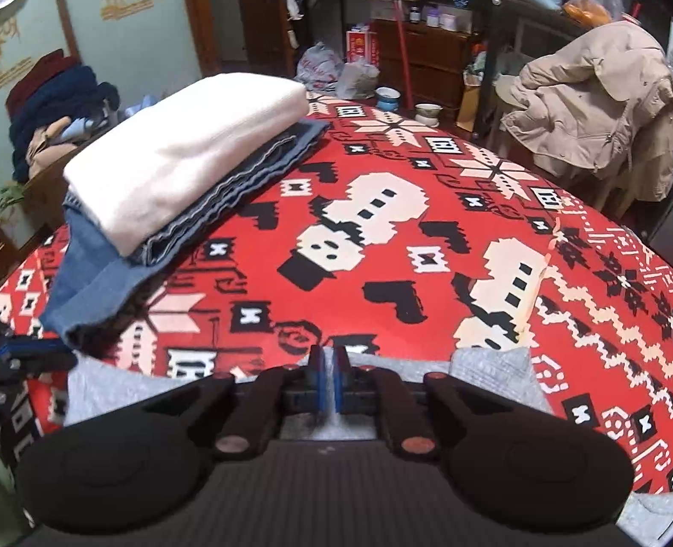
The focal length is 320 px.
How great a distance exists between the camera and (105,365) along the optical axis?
160mm

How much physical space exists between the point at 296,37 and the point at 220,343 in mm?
2033

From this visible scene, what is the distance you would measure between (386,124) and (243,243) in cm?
23.5

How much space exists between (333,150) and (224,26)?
2903mm

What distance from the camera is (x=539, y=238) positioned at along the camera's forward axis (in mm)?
233

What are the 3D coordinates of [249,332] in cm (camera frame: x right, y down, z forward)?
(-5.3, 3.6, 18.6)

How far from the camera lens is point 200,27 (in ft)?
3.69

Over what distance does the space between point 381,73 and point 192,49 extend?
1017mm

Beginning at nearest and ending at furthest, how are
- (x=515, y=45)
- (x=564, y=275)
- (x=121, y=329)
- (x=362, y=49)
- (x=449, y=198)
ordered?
(x=121, y=329)
(x=564, y=275)
(x=449, y=198)
(x=515, y=45)
(x=362, y=49)

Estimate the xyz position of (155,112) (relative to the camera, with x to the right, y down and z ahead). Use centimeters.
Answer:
(-17.0, -15.4, 23.7)

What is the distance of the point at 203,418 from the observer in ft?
0.21

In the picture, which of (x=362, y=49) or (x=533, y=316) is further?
(x=362, y=49)

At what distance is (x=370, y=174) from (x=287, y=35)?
180.0 cm

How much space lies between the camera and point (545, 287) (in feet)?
0.67

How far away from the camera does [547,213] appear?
0.26m

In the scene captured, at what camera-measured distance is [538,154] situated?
60.1cm

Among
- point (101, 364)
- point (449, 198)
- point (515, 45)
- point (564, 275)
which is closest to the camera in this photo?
point (101, 364)

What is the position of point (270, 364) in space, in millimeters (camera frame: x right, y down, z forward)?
(-38, 52, 175)

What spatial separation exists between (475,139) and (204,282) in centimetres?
141.6

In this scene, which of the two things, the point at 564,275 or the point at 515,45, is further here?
the point at 515,45

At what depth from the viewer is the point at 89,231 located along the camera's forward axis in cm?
22.6

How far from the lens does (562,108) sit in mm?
540

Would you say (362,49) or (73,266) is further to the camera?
(362,49)
